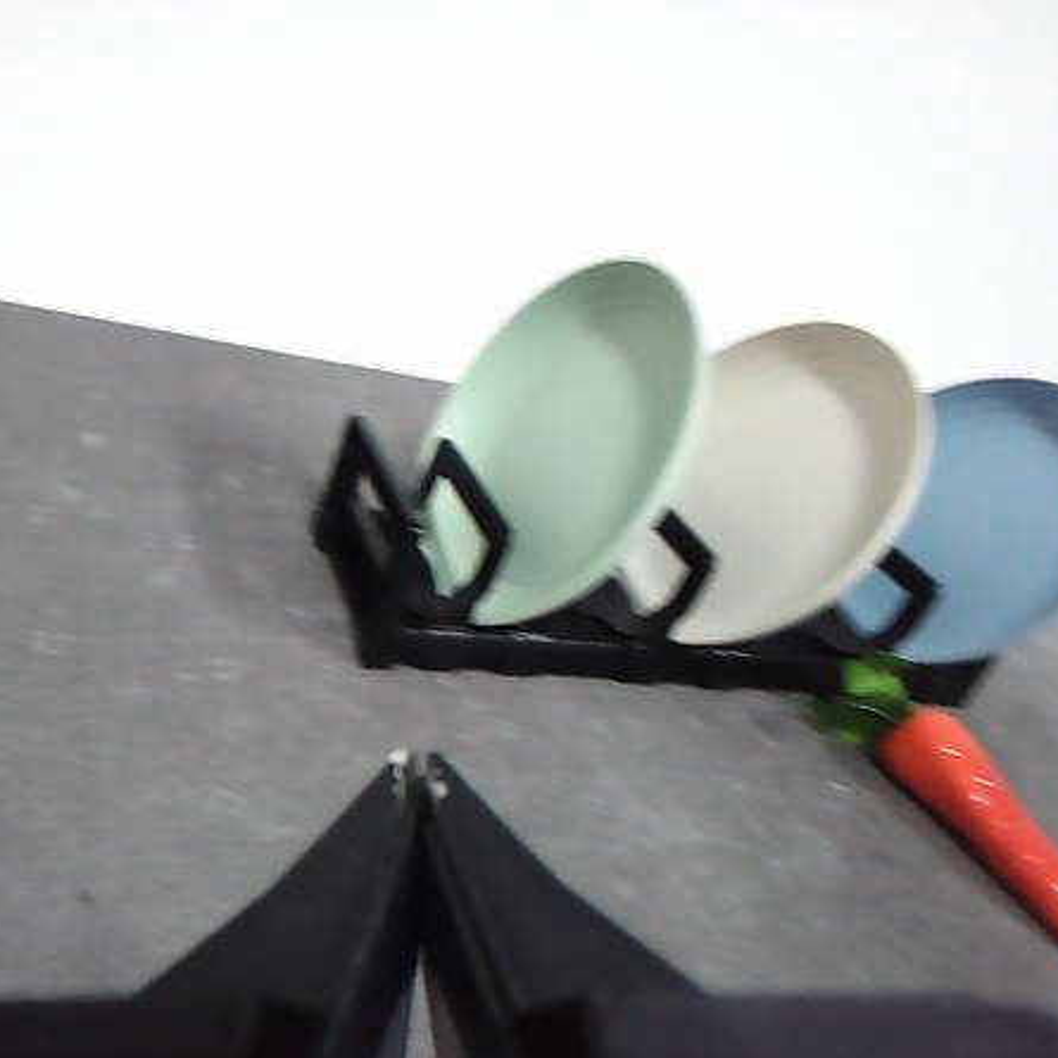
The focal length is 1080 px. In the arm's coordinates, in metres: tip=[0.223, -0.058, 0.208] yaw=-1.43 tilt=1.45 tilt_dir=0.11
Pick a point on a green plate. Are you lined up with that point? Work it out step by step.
Green plate: pixel (578, 433)
Where the gripper would land if it went straight down: below the image
Offset right in the image ≈ 0.110 m
Offset up in the image ≈ 0.421 m
Image right, in the arm's axes = (cos(yaw), sin(yaw)) = (cos(-1.43), sin(-1.43)) = (0.140, -0.990)
Image up, in the arm's axes = (-sin(yaw), cos(yaw)) = (0.990, 0.140)
Move = offset right × image right + offset up × image up = 0.110 × (0.140, -0.990) + 0.421 × (0.990, 0.140) = (0.432, -0.050) m
Target = tip + move = (0.223, -0.058) + (0.432, -0.050) = (0.655, -0.108) m
Distance to move = √(0.432² + (-0.050)²) = 0.435 m
Lined up (within 0.02 m)? 0.435 ≥ 0.02, so no
